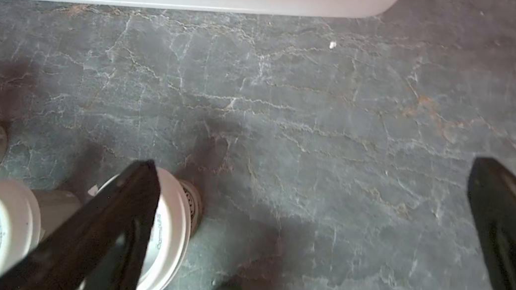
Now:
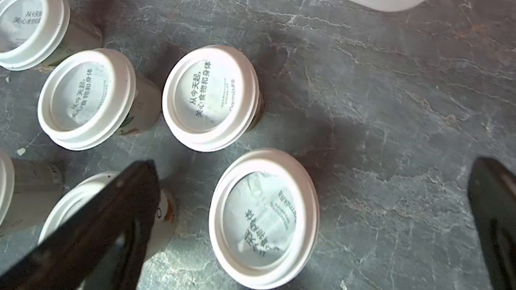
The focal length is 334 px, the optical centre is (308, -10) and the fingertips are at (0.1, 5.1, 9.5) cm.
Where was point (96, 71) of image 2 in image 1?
out of view
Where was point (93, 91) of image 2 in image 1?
out of view
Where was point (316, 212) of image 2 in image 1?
out of view
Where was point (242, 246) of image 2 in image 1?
out of view
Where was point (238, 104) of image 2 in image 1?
[167, 242]
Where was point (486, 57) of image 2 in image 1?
[434, 135]
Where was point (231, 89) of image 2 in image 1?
[158, 224]
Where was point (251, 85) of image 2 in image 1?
[180, 219]
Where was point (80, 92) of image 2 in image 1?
out of view
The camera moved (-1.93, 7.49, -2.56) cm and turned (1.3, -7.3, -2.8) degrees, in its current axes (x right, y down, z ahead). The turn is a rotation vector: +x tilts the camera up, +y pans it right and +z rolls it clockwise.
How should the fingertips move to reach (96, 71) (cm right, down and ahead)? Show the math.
Same point in image 1: out of view, so can't triangulate
Estimated depth ≈ 27.4 cm
Right of the camera ≈ -17.4 cm
Down from the camera ≈ 6.2 cm
Offset = (right, down, depth) - fingertips = (-17.4, 6.2, 27.4) - (0.1, 5.1, 9.5) = (-17.5, 1.1, 17.9) cm
Would the fingertips close on that exact spot? no
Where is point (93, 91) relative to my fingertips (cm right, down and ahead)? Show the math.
Same point in image 1: out of view, so can't triangulate
Estimated depth ≈ 27.1 cm
Right of the camera ≈ -17.5 cm
Down from the camera ≈ 7.7 cm
Offset = (right, down, depth) - fingertips = (-17.5, 7.7, 27.1) - (0.1, 5.1, 9.5) = (-17.6, 2.6, 17.6) cm
Would the fingertips close on that exact spot? no
